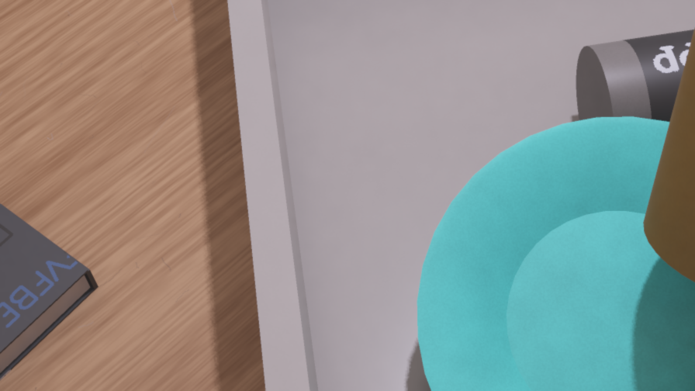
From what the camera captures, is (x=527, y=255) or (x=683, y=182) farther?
(x=527, y=255)

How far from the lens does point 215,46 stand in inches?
21.06

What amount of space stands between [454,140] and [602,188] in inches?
3.55

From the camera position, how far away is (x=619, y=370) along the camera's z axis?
398mm

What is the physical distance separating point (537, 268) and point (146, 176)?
0.18 m

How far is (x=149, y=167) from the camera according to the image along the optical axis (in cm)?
49.2

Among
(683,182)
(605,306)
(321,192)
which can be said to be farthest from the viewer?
(321,192)

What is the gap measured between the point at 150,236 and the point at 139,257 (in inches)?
0.44

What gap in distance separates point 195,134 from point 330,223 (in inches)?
3.31

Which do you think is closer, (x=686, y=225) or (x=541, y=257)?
(x=686, y=225)

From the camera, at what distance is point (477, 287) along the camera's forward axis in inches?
15.85

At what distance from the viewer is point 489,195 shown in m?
0.41

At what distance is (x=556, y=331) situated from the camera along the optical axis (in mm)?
403

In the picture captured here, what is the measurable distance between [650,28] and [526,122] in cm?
8.4

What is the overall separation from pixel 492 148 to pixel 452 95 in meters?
0.04

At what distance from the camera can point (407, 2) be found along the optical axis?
1.767 ft

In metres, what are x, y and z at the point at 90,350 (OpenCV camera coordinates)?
(-0.104, 0.062, 0.438)

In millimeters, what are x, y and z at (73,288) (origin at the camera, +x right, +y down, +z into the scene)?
(-113, 38, 446)

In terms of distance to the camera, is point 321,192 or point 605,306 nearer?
point 605,306

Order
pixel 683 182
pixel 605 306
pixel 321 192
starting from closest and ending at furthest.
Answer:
pixel 683 182
pixel 605 306
pixel 321 192

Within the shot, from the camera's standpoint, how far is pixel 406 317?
43.3 centimetres

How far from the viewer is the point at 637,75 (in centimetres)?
42.7

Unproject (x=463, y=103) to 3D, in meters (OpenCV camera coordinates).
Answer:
(0.053, -0.042, 0.497)
